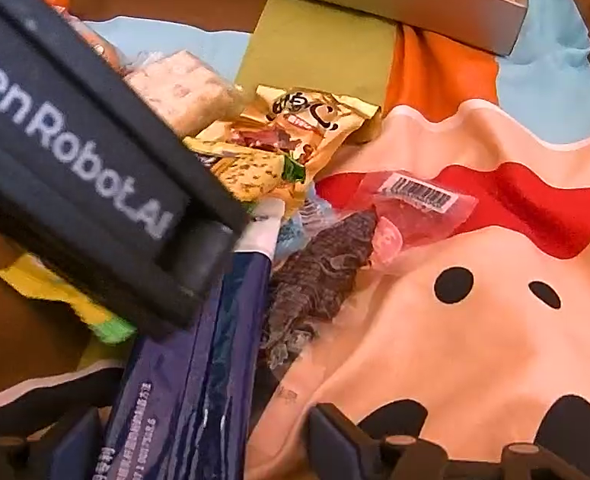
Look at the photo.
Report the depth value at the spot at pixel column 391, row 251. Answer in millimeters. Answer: 215 millimeters.
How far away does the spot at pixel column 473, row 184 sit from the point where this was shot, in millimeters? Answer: 251 millimeters.
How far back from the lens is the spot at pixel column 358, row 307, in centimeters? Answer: 19.3 centimeters.
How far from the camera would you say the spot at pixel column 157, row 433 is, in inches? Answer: 4.6 inches.
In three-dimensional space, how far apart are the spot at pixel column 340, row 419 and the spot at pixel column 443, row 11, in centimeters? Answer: 26.2 centimeters.
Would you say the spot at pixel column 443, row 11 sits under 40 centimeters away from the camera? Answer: Yes.
